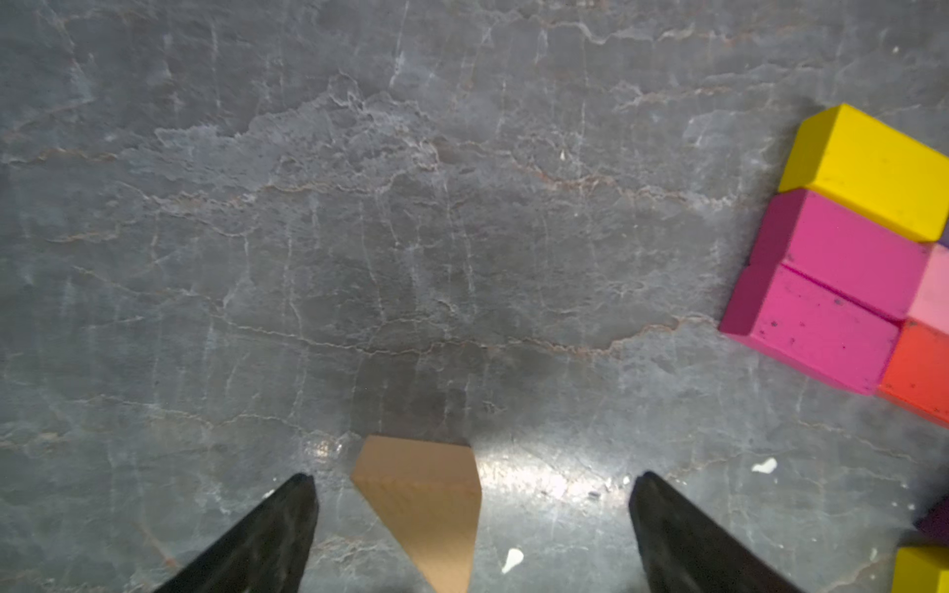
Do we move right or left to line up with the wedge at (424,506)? left
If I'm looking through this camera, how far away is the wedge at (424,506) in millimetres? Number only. 101
